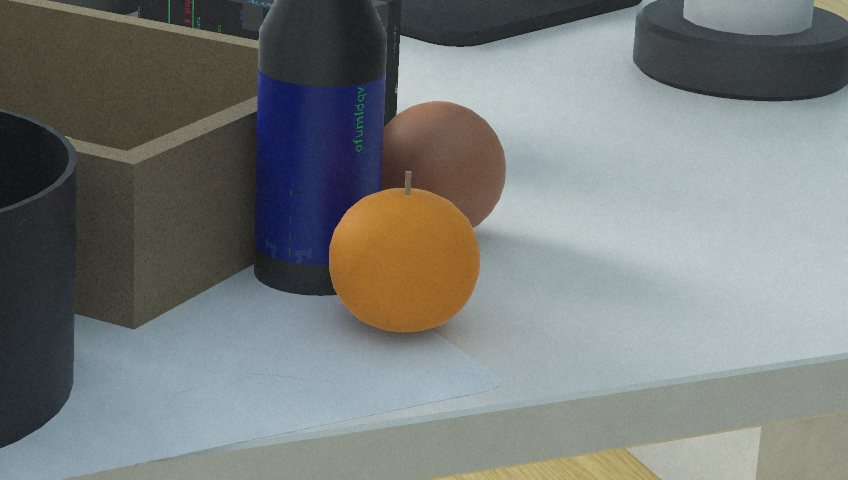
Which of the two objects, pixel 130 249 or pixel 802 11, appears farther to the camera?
pixel 802 11

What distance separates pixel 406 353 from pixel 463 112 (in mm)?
161

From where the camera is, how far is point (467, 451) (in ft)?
2.770

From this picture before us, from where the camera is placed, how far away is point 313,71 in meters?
0.908

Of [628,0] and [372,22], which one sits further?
[628,0]

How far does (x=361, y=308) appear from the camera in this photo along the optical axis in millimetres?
889

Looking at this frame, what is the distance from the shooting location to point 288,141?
3.025 feet

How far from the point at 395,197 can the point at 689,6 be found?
0.476 metres

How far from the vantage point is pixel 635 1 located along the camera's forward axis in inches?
58.60

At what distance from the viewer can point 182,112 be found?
1.087 m

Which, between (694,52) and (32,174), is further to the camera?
(694,52)

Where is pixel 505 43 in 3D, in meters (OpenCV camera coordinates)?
(0.054, -0.130, 1.378)

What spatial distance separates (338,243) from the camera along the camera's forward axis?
89.2cm

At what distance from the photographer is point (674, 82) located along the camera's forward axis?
50.83 inches

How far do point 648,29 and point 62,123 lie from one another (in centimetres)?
38.6

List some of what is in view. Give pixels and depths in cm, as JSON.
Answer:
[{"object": "ball", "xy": [446, 156], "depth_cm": 98.5}]

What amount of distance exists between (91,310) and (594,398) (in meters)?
0.222

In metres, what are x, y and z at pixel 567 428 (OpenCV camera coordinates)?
(0.059, 0.078, 0.861)
